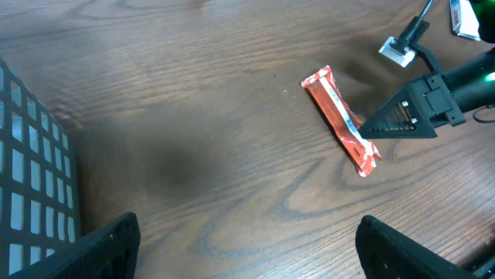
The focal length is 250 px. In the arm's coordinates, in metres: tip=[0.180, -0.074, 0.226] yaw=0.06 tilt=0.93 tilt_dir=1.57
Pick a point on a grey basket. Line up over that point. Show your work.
Grey basket: pixel (40, 221)
Where the gripper would land: (231, 255)
Offset right in the image ≈ -0.158 m
Offset up in the image ≈ 0.019 m
Image right, in the arm's axes = (cos(yaw), sin(yaw)) = (cos(0.06), sin(0.06)) = (0.998, 0.060)
Image up, in the arm's axes = (-sin(yaw), cos(yaw)) = (-0.060, 0.998)
Move = offset right · image right + offset up · image up = -0.158 · (0.998, 0.060) + 0.019 · (-0.060, 0.998) = (-0.159, 0.009) m
New position = tip + move = (0.180, -0.074) + (-0.159, 0.009) = (0.021, -0.065) m
Length of the move = √((-0.159)² + 0.009²) = 0.159 m
Lined up before moving (within 0.02 m)? 0.159 ≥ 0.02, so no
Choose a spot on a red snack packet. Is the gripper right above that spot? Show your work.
Red snack packet: pixel (320, 85)
Where the gripper would land: (231, 255)
Offset right in the image ≈ 0.133 m
Offset up in the image ≈ 0.248 m
Image right, in the arm's axes = (cos(yaw), sin(yaw)) = (cos(0.06), sin(0.06)) = (0.998, 0.060)
Image up, in the arm's axes = (-sin(yaw), cos(yaw)) = (-0.060, 0.998)
Move = offset right · image right + offset up · image up = 0.133 · (0.998, 0.060) + 0.248 · (-0.060, 0.998) = (0.118, 0.255) m
New position = tip + move = (0.180, -0.074) + (0.118, 0.255) = (0.298, 0.181) m
Length of the move = √(0.118² + 0.255²) = 0.281 m
Lined up (within 0.02 m)? 0.281 ≥ 0.02, so no
